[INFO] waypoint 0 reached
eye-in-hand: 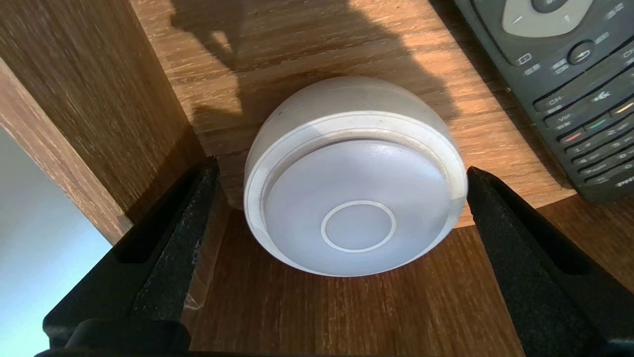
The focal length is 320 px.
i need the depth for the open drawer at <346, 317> roughly 15.5 cm
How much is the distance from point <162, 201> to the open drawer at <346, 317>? roughly 10.3 cm
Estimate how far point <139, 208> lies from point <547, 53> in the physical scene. roughly 15.3 cm
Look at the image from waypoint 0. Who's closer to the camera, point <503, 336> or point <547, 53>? point <547, 53>
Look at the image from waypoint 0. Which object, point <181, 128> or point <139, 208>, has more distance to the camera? point <181, 128>
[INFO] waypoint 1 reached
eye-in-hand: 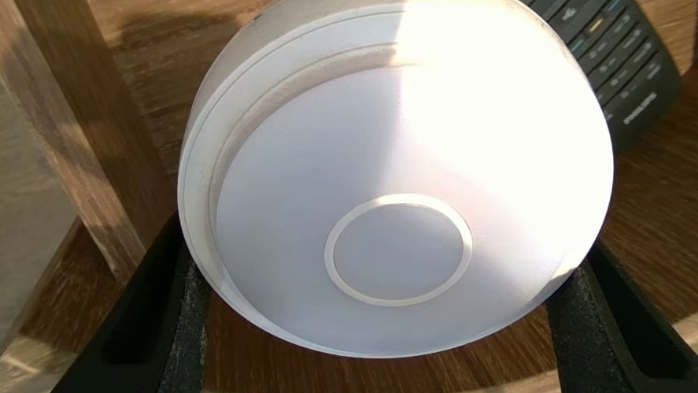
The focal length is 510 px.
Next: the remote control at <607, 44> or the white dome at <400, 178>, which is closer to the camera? the white dome
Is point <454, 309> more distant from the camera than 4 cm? yes
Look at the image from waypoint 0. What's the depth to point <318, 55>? roughly 13.3 cm
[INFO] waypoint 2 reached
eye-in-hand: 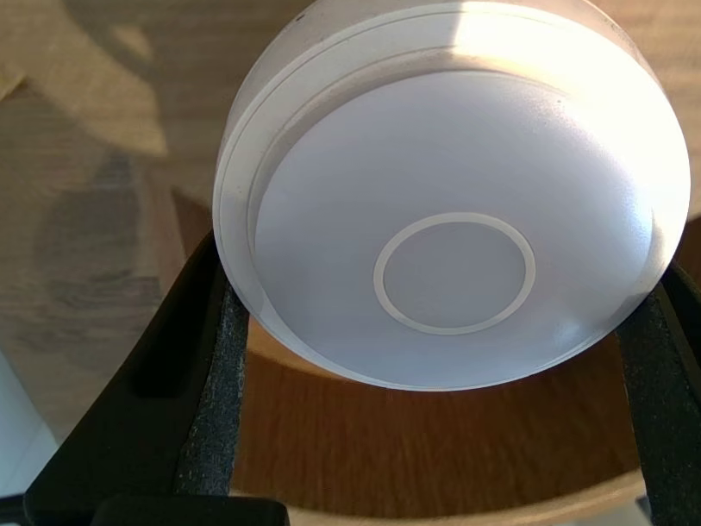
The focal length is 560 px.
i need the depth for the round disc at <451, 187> roughly 8.1 cm
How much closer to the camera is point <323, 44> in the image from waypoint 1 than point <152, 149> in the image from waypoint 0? 4.1 cm
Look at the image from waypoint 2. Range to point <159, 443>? roughly 7.3 cm
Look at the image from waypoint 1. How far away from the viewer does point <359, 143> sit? roughly 8.0 cm
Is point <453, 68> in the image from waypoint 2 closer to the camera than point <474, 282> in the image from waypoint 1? yes
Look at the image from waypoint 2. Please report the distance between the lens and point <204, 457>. roughly 8.3 cm
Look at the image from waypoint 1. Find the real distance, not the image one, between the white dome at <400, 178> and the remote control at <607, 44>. roughly 17.0 cm
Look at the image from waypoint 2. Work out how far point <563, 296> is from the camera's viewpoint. roughly 9.2 cm
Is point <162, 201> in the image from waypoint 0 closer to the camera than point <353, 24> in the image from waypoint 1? no
